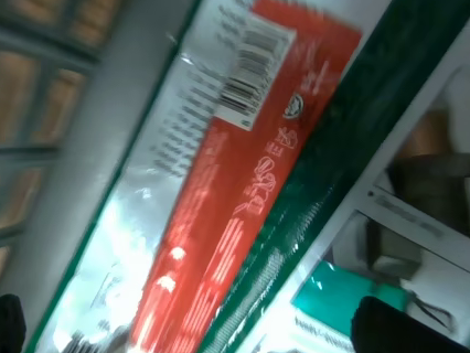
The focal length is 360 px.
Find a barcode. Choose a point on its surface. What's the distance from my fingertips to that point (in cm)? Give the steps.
Where the fingertips would meet: pixel (181, 315), depth ~ 9.5 cm
Barcode: pixel (266, 41), depth ~ 11.7 cm
Forward = object depth - fingertip depth = 11.7 - 9.5 = 2.2 cm
Right of the fingertips ~ 2.8 cm
Down from the fingertips ~ -8.2 cm
Total distance = sqrt(forward**2 + right**2 + down**2) = sqrt(2.2**2 + 2.8**2 + (-8.2)**2) = 8.9 cm
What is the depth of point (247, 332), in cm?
13.5
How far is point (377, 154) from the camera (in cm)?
11.6
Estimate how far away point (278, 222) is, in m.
0.126
